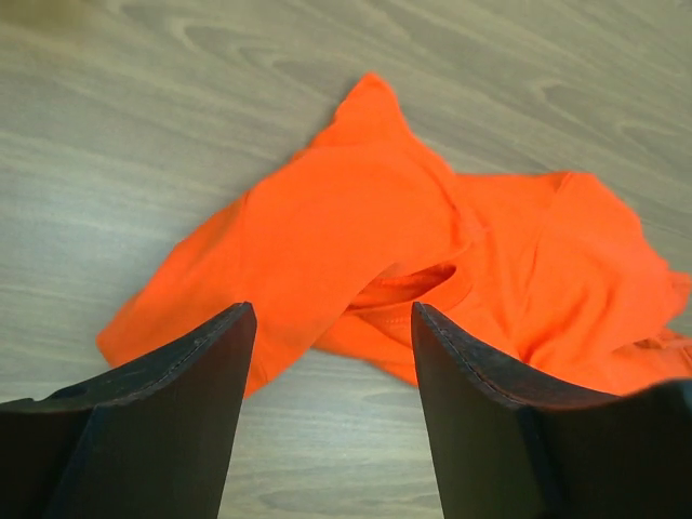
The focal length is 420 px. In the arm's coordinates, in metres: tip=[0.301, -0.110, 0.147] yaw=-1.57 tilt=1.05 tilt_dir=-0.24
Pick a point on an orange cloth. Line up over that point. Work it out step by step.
Orange cloth: pixel (366, 227)
Where the gripper would land: (271, 313)
Offset right in the image ≈ 0.059 m
Offset up in the image ≈ 0.053 m
Image right, in the arm's axes = (cos(yaw), sin(yaw)) = (cos(-1.57), sin(-1.57)) = (0.001, -1.000)
Image up, in the arm's axes = (-sin(yaw), cos(yaw)) = (1.000, 0.001)
Move = offset right × image right + offset up × image up = 0.059 × (0.001, -1.000) + 0.053 × (1.000, 0.001) = (0.053, -0.059) m
New position = tip + move = (0.301, -0.110) + (0.053, -0.059) = (0.354, -0.169) m
Distance to move = √(0.053² + (-0.059)²) = 0.079 m
Already lined up (within 0.02 m)? 0.079 ≥ 0.02, so no
